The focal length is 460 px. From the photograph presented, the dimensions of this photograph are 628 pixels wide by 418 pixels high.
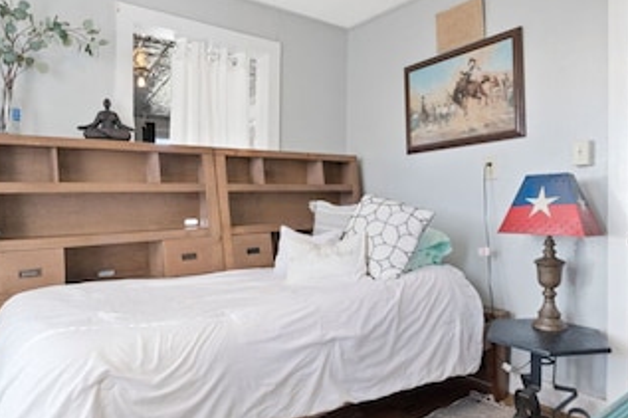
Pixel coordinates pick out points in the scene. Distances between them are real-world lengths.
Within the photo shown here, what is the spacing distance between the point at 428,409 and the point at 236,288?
1.20 m

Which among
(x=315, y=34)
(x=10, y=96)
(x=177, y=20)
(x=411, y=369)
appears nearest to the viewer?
(x=411, y=369)

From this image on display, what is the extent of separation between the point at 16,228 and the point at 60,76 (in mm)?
836

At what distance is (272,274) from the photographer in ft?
8.50

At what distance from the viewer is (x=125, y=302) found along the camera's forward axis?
1.91 metres

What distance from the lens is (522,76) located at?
8.03 ft

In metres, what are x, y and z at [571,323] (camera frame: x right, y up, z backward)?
(1.33, -0.59, -2.22)

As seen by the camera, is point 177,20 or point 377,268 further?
point 177,20

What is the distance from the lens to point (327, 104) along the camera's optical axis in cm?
357

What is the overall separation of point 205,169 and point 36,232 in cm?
93

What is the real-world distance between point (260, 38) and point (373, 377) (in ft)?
7.81

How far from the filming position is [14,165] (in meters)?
2.50

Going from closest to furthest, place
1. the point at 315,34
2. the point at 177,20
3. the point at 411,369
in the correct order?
the point at 411,369
the point at 177,20
the point at 315,34

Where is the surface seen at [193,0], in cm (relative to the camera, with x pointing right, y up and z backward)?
(-74, 131, -297)

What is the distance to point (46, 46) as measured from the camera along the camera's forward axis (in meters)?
2.55

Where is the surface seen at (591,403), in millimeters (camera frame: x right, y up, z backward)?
(1405, -976, -2164)

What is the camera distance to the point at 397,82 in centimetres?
325

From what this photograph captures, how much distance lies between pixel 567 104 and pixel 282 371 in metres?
1.92

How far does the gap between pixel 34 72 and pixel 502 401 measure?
3.03m

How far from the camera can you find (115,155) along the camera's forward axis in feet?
9.15

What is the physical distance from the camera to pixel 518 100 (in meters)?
2.46

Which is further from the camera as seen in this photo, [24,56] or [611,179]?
[24,56]

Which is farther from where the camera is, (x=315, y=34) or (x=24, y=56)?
(x=315, y=34)
